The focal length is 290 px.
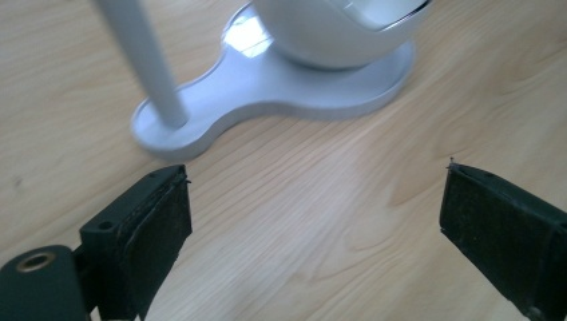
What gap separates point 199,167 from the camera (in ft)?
0.66

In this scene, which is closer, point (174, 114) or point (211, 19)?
point (174, 114)

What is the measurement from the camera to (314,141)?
0.711 feet

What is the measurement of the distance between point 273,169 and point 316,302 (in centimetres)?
8.8

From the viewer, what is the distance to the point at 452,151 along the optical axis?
0.22m

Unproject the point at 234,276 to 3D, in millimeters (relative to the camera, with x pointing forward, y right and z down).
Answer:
(165, -28, 66)

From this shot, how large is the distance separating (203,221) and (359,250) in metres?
0.10

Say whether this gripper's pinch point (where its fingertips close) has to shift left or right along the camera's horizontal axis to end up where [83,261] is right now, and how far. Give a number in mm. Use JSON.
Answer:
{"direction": "left", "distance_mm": 51}

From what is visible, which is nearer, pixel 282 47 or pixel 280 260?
pixel 280 260

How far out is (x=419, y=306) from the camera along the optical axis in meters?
0.16

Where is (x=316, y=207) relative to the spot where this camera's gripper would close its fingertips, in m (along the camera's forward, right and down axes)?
(0.075, 0.011, 0.023)

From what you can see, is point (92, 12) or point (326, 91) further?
point (92, 12)

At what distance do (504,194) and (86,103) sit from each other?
10.62 inches

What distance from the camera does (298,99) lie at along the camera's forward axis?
220 mm

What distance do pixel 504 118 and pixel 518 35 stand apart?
0.412 feet

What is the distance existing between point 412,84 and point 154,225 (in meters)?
0.24

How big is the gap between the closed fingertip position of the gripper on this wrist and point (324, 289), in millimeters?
82

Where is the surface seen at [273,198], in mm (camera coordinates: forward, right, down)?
(191, -7, 25)

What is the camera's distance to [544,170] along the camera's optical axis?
0.21 m

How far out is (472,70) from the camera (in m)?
0.27

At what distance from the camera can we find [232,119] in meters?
0.22

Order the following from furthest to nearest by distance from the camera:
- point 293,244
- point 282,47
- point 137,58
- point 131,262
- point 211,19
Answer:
point 211,19 > point 282,47 > point 293,244 > point 137,58 > point 131,262

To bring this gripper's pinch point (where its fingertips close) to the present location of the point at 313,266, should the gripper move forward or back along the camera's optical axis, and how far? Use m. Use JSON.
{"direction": "forward", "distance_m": 0.055}

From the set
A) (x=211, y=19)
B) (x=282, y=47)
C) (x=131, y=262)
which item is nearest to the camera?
(x=131, y=262)

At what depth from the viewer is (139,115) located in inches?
8.14

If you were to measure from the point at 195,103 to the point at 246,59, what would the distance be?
0.06 metres

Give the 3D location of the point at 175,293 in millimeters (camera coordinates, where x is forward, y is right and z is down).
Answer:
(159, -60, 73)
